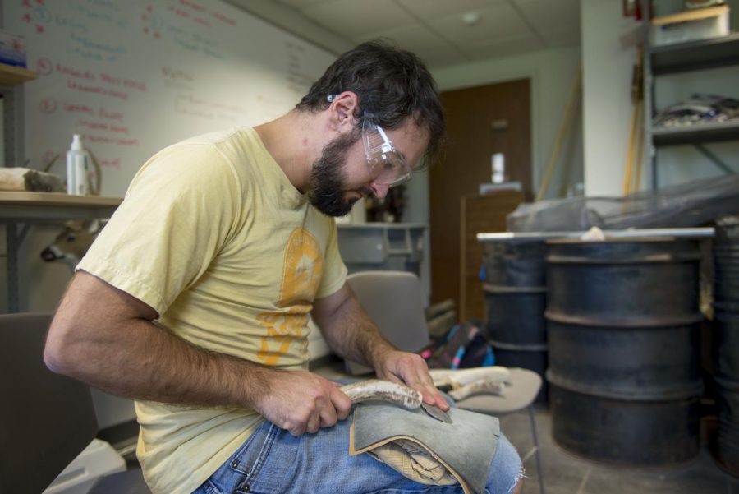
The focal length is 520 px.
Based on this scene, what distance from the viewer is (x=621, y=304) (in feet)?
7.36

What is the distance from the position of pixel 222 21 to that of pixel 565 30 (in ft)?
9.69

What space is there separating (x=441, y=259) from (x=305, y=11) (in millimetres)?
2767

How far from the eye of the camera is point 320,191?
1.04m

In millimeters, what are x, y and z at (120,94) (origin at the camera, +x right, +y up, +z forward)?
(-1323, 811, 2777)

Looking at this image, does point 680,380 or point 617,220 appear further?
point 617,220

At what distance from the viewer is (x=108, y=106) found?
8.91 feet

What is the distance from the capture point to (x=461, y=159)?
18.0 feet

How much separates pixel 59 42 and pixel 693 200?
320cm

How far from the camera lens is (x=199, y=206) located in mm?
803

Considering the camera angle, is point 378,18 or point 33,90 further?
point 378,18

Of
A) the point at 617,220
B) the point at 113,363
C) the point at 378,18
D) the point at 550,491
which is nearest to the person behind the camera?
the point at 113,363

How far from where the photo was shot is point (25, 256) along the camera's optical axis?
2205 millimetres

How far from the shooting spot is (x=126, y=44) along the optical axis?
280cm

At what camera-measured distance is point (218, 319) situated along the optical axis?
917 millimetres

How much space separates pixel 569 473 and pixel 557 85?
3854 mm

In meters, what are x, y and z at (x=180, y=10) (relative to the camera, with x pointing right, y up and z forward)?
(-1.13, 1.41, 3.12)

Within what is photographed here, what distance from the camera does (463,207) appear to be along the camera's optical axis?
5191 mm

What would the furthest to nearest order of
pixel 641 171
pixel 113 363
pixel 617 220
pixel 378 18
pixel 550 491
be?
pixel 378 18
pixel 641 171
pixel 617 220
pixel 550 491
pixel 113 363

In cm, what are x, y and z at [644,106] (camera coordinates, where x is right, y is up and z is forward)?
(170, 87, 323)

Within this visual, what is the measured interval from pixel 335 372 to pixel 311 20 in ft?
9.24

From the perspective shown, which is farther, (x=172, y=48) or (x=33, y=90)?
(x=172, y=48)

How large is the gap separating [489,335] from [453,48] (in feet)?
10.2
